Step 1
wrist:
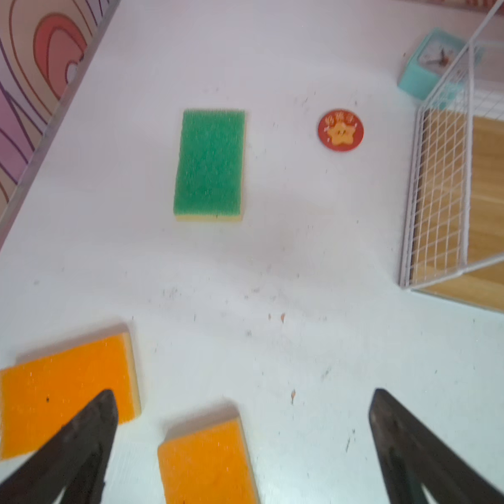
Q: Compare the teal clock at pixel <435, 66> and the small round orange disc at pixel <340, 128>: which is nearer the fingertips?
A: small round orange disc
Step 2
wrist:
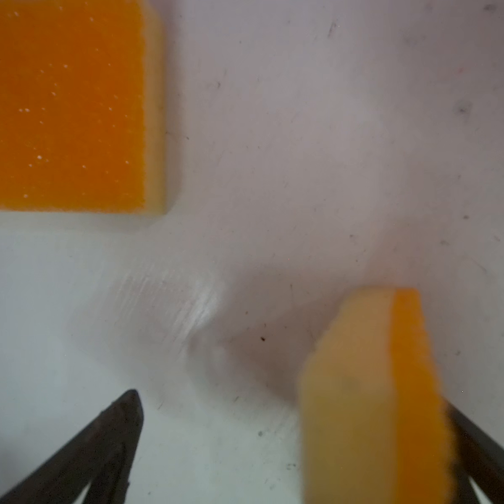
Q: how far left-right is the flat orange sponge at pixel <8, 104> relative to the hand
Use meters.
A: left: 0.094
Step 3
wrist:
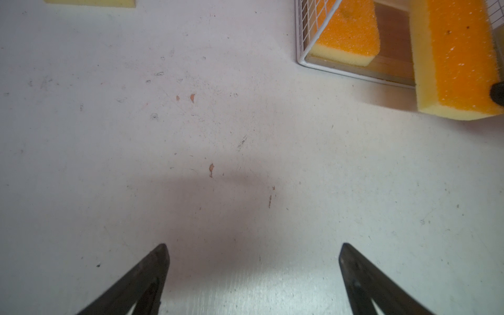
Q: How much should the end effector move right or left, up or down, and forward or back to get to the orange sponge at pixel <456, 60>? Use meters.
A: right: 0.174, up: 0.088, forward: 0.104
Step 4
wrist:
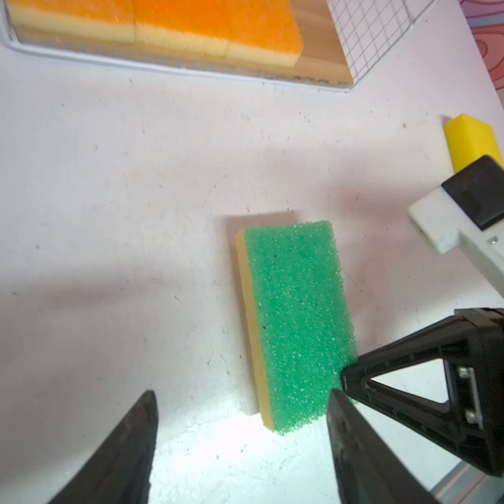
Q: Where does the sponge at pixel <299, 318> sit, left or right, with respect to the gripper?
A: right
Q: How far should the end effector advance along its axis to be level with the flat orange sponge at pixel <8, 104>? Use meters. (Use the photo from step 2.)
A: 0.049
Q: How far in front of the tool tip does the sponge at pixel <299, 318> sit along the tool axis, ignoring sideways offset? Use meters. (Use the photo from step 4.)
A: 0.081
